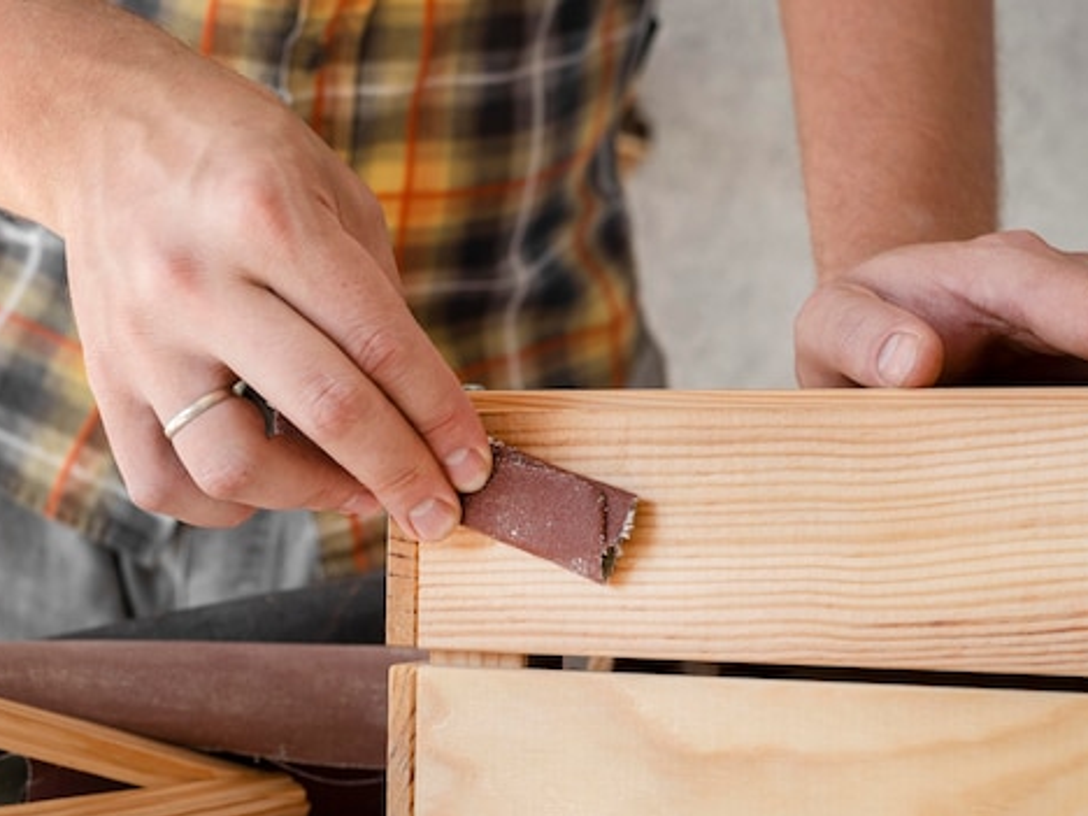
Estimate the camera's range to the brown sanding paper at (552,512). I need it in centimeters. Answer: 79.6
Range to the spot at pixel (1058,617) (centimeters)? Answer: 77.2
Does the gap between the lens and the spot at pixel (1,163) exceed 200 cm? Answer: no
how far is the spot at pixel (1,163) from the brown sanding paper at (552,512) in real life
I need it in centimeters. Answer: 22.2
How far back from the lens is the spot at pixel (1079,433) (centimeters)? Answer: 76.7
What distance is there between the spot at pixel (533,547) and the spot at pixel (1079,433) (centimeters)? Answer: 16.2
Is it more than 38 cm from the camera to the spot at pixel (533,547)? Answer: yes
